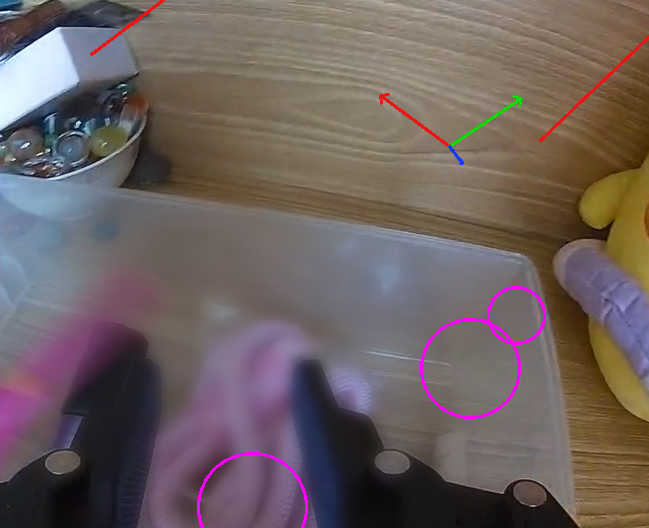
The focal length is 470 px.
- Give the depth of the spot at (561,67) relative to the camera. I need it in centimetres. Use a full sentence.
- Measured from the camera, the spot at (561,67) is 22.9 cm away.
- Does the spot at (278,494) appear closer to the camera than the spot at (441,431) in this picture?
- yes
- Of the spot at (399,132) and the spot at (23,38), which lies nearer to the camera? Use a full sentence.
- Of the spot at (399,132) and the spot at (23,38), the one in front from the camera's view is the spot at (23,38).
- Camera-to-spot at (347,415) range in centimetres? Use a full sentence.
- Judging by eye, the spot at (347,415) is 9.9 cm from the camera.
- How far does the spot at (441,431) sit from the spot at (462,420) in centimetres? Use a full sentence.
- The segment joining the spot at (462,420) and the spot at (441,431) has a length of 1.1 cm.
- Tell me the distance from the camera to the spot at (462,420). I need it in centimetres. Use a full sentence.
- From the viewpoint of this photo, the spot at (462,420) is 20.0 cm away.
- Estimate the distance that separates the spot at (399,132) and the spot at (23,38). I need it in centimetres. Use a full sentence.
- The distance of the spot at (399,132) from the spot at (23,38) is about 22.3 cm.
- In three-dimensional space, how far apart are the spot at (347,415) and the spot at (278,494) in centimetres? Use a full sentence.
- The real-world distance between the spot at (347,415) and the spot at (278,494) is approximately 7.0 cm.
